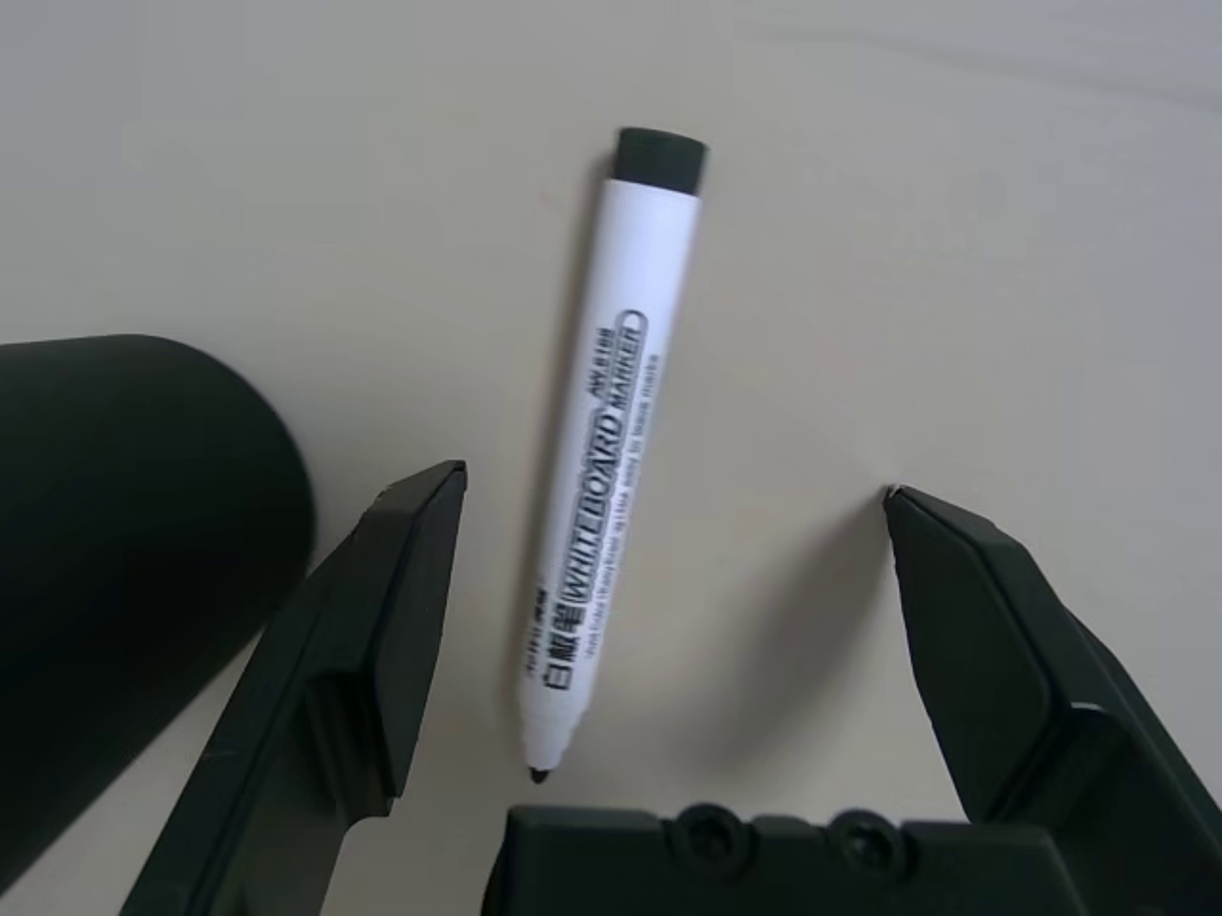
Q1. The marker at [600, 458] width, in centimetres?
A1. 1.5

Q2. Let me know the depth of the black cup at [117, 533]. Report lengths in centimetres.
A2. 9.8

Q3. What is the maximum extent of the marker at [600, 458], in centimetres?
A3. 11.6

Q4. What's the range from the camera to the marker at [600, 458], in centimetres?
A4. 12.2

